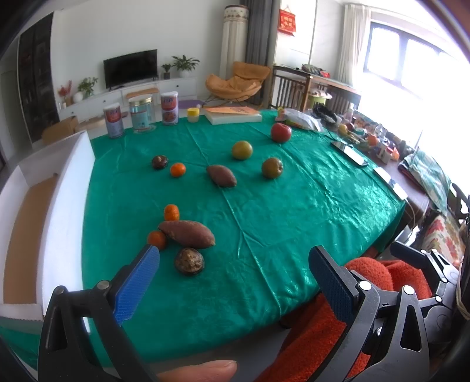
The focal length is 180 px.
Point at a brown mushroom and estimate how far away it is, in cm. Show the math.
Pixel: (189, 260)
Opposite edges: (177, 254), (202, 270)
Apparent size = sqrt((202 - 177)**2 + (270 - 254)**2) = 30 px
Real size ~ 4.1 cm
Distance from the camera = focal length * real size / apparent size = 180 * 4.1 / 30 = 24.6 cm
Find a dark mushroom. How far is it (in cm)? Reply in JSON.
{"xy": [159, 162], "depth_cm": 40.7}
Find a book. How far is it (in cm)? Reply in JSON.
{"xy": [232, 116], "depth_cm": 64.5}
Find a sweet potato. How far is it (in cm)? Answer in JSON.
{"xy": [187, 233], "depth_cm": 25.5}
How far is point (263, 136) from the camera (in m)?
0.594
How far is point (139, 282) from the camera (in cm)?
8.0
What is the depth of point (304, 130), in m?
0.684
